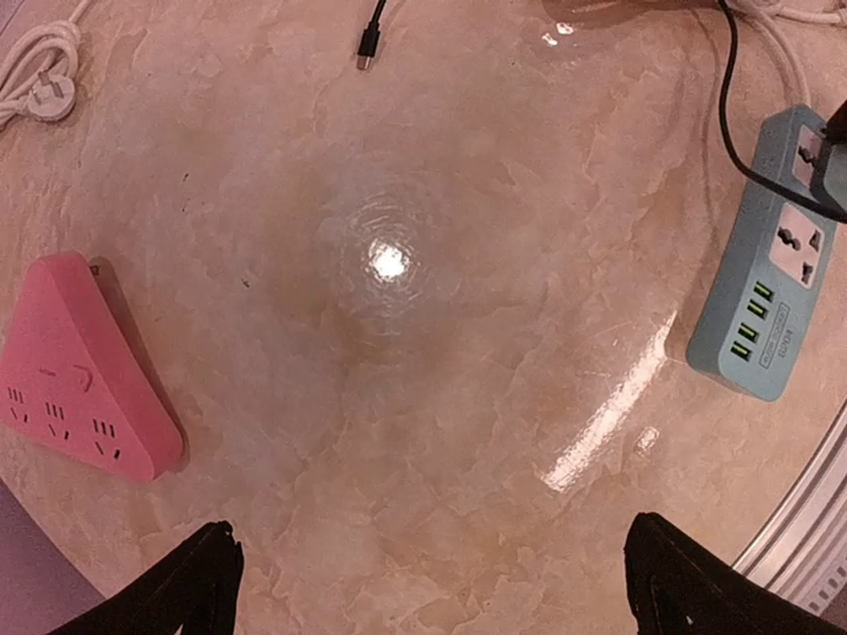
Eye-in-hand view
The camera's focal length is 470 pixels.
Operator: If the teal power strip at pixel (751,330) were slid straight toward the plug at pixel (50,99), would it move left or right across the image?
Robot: left
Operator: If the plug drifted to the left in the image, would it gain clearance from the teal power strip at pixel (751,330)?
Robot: yes
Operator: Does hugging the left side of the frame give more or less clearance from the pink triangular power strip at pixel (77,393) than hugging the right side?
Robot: less
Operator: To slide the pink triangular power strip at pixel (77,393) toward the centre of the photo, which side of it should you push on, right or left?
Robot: left
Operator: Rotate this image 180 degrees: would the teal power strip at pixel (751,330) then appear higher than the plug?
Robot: yes
